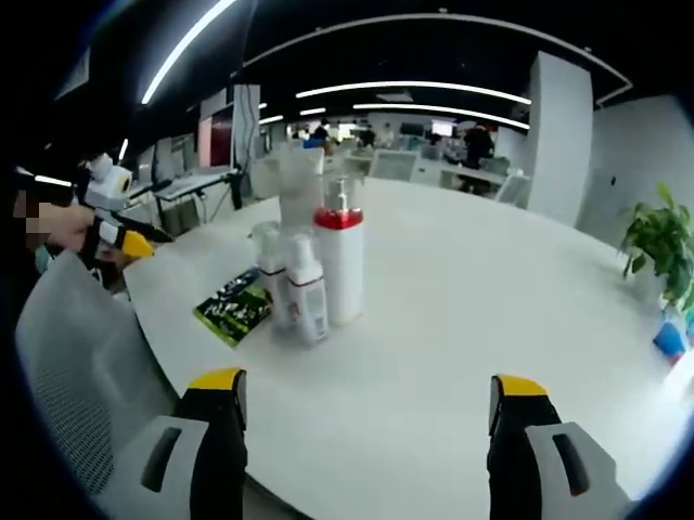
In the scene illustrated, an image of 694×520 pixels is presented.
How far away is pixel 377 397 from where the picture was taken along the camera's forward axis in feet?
0.595

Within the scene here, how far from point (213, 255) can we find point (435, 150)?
12.102ft

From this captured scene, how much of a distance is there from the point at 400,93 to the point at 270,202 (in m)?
4.681

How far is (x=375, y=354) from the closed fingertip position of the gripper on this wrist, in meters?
0.102

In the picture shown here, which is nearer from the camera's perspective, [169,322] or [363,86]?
[169,322]

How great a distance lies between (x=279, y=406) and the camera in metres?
0.166

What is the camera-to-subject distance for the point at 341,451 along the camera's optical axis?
136 mm

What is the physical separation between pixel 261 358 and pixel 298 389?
0.056 meters

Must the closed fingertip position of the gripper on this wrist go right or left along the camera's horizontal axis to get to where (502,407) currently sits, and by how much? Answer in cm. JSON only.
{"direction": "right", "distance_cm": 4.5}

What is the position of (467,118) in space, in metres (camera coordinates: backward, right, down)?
(-3.576, 2.214, -3.097)

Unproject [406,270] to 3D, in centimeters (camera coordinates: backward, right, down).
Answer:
(-36.7, 7.5, 0.2)

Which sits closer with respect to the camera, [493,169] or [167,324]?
[167,324]

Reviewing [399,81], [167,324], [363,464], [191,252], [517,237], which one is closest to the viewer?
[363,464]

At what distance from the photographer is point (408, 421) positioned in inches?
6.25

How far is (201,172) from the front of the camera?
2.271ft

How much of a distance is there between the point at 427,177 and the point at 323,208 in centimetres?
230.3

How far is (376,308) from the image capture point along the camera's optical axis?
0.943 feet

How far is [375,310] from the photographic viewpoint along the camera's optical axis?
28.3 centimetres

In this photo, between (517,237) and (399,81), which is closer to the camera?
(517,237)

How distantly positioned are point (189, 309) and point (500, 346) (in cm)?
42.0

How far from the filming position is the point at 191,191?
1.723ft

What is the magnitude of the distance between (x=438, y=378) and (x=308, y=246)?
17.3 centimetres

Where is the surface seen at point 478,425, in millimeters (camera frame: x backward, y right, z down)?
(-147, 105, 138)

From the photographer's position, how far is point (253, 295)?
0.961ft

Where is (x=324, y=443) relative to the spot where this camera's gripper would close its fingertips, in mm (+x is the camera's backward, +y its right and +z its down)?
(-13, -39, 83)

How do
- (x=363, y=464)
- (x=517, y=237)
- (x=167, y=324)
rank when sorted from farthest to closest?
(x=517, y=237) → (x=167, y=324) → (x=363, y=464)

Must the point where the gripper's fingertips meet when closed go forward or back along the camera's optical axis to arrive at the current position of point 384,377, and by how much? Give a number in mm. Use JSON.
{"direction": "forward", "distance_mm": 72}
